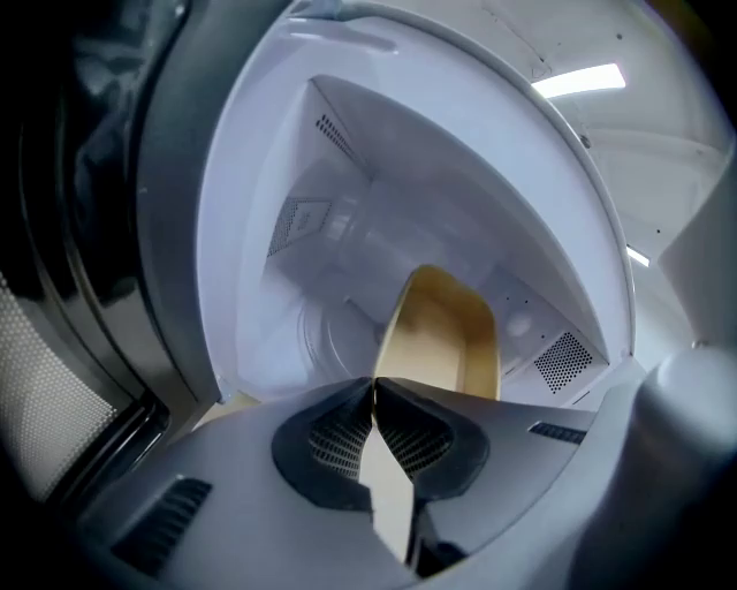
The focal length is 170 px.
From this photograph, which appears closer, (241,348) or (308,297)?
(241,348)

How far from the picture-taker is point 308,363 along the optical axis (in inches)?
5.85

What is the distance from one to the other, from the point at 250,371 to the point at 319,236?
0.644 ft

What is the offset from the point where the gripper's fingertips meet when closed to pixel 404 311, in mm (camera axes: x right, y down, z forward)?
(26, -36, 57)

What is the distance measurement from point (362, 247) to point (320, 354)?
0.207 meters

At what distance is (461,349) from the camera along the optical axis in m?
0.168

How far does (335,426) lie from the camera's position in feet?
0.227

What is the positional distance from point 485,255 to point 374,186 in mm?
225

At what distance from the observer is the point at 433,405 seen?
6.7cm

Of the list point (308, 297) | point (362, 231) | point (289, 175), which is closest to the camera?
point (289, 175)

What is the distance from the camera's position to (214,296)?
61 millimetres

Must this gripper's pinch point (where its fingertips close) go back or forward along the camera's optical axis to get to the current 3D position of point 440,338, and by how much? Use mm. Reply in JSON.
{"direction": "forward", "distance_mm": 59}

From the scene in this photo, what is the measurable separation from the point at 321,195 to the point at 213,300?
0.151m

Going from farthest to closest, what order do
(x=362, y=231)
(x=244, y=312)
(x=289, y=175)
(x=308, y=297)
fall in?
(x=362, y=231), (x=308, y=297), (x=244, y=312), (x=289, y=175)

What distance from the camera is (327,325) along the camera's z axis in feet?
0.651

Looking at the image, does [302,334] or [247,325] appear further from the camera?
[302,334]

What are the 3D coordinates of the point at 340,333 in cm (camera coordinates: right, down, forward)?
(-3.4, 4.7, 19.9)

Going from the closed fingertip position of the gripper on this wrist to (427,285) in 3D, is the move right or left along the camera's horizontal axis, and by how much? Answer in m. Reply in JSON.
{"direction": "right", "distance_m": 0.055}

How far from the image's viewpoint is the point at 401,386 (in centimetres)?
9.0

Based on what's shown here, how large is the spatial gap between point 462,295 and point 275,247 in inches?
7.76

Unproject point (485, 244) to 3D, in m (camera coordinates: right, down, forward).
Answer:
(0.195, -0.083, 0.257)

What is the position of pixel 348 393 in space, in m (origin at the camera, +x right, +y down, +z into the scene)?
(-0.011, 0.053, 0.084)

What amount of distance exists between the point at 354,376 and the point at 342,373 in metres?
0.012

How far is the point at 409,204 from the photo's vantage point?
268 mm

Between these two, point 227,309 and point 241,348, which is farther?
point 241,348

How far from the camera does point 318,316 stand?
0.203 meters

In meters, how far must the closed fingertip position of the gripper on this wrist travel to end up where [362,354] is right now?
0.084
